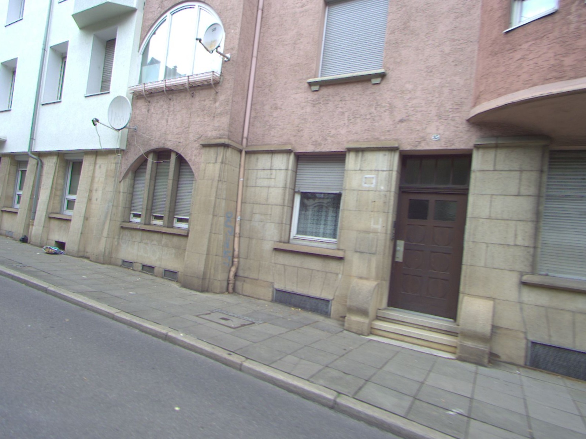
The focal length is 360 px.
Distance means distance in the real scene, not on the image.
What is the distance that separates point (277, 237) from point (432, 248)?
9.95 feet

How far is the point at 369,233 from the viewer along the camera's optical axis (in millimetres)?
6731

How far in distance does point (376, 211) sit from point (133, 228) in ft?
20.1

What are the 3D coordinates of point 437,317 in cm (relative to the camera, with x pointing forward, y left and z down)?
(634, -251, 165)

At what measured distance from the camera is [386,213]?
6.61m

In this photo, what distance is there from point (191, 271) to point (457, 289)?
17.0 feet

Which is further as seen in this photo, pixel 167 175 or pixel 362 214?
pixel 167 175

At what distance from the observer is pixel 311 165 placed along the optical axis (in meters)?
7.76

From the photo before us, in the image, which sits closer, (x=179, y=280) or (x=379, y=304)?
(x=379, y=304)

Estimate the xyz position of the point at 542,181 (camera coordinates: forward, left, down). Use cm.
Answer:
(560, -373, -55)

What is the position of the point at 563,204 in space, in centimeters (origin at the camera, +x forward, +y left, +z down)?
(565, -409, -21)

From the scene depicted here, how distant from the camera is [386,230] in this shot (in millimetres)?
6612

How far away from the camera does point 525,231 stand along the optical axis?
559 centimetres

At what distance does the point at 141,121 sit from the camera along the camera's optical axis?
9.30 meters

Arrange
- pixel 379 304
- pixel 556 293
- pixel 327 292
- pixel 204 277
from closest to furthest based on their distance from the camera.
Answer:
pixel 556 293 < pixel 379 304 < pixel 327 292 < pixel 204 277

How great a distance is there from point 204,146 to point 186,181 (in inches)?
43.4

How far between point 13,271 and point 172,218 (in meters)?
3.31

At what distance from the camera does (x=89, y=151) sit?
10.2 m

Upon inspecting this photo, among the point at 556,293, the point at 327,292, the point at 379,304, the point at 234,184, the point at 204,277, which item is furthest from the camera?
the point at 234,184

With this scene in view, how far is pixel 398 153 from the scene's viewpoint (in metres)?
6.67

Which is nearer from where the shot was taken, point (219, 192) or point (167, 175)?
point (219, 192)

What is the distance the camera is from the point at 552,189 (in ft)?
18.8

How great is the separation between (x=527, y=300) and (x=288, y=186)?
15.1ft
